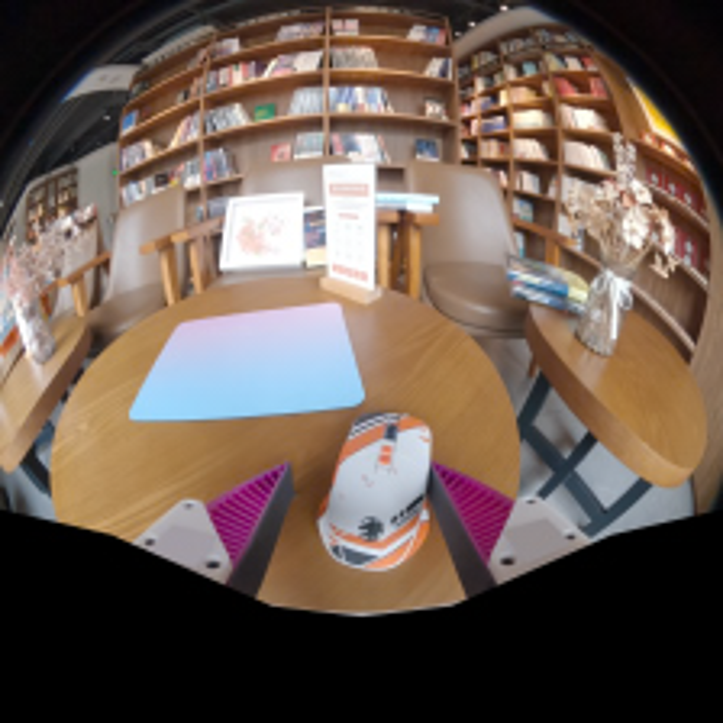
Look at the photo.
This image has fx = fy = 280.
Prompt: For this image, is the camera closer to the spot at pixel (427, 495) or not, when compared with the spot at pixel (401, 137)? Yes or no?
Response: Yes

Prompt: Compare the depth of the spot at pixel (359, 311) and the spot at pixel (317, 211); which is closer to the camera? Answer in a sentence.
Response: The spot at pixel (359, 311) is closer to the camera.

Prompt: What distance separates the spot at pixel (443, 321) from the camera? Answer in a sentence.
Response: It's about 39 cm away.

